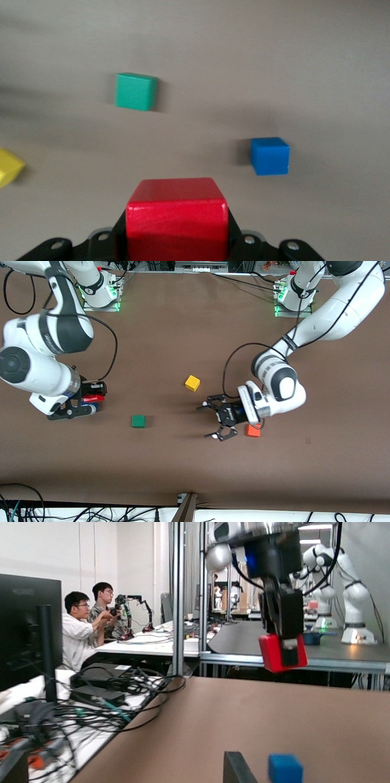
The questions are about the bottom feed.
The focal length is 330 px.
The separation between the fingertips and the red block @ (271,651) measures 35.1 cm.
